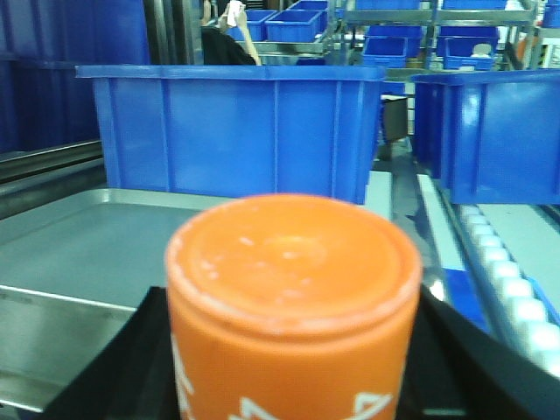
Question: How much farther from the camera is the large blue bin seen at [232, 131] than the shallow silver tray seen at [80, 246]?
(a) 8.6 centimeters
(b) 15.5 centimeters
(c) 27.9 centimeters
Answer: (a) 8.6 centimeters

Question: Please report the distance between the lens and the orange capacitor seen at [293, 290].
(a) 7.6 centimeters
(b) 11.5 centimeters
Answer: (a) 7.6 centimeters

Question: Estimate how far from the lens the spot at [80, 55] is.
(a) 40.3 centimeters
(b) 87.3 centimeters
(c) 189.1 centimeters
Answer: (b) 87.3 centimeters

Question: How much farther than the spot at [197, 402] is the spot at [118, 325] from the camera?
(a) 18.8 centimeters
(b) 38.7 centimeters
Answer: (a) 18.8 centimeters

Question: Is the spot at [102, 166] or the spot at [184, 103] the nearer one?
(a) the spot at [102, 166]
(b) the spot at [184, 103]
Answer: (b) the spot at [184, 103]

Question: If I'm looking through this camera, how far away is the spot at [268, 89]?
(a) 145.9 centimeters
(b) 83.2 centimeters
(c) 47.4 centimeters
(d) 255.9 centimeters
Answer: (c) 47.4 centimeters

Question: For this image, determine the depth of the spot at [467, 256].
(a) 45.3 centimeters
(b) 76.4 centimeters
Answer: (a) 45.3 centimeters

